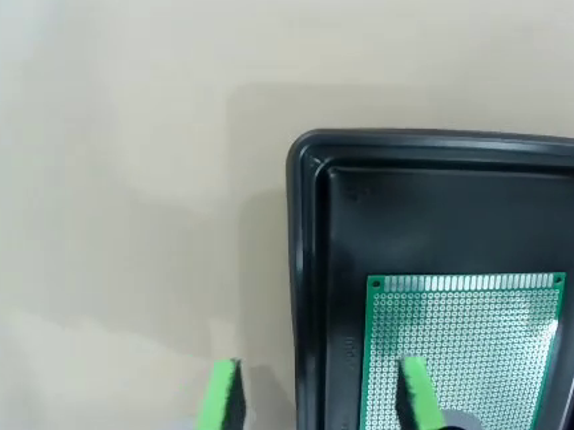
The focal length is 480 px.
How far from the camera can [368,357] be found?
0.174m

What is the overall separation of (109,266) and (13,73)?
0.083 metres

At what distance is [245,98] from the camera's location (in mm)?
156

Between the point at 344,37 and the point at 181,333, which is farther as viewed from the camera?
the point at 181,333

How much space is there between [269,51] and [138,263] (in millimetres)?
88

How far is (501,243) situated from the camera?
16.4 cm

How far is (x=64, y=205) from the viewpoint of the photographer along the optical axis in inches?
6.53

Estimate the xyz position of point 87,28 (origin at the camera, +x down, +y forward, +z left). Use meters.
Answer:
(-0.066, 0.151, 0.072)

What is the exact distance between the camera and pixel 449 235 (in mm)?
164

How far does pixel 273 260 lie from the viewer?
168mm

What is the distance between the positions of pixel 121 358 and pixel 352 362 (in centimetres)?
9.2

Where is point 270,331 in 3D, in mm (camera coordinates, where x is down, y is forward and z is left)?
(43, 175, 6)

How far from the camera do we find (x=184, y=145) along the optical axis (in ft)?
0.525

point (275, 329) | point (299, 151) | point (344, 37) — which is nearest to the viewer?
point (299, 151)

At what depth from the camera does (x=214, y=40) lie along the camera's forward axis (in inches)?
5.97

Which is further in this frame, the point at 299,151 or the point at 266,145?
the point at 266,145

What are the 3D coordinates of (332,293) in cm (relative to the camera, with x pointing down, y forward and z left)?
(2.8, 16.8, -1.6)

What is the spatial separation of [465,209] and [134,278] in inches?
4.85

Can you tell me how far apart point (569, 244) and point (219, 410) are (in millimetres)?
141

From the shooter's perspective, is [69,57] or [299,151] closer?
[299,151]

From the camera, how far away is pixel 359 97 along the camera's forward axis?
0.155m

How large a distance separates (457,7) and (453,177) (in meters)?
0.060

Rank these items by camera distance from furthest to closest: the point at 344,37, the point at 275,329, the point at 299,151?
1. the point at 275,329
2. the point at 344,37
3. the point at 299,151
